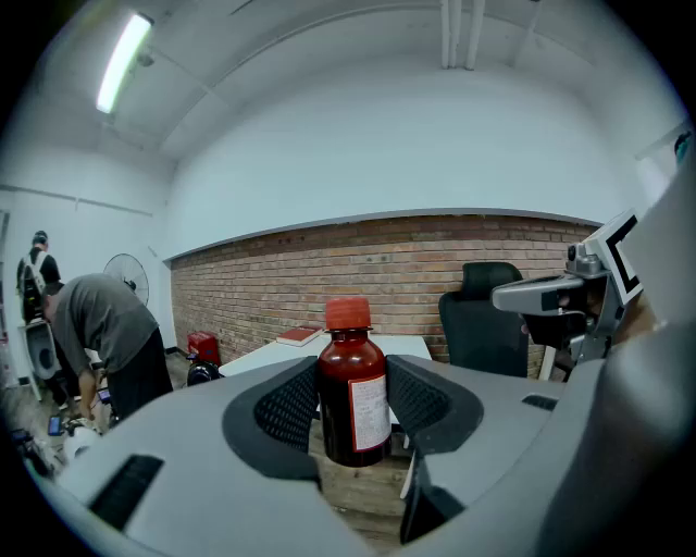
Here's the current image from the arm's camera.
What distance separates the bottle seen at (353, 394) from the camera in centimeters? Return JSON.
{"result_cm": 7.8}
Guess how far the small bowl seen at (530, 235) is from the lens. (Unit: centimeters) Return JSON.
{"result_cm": null}
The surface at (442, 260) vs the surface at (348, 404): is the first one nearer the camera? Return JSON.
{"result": false}
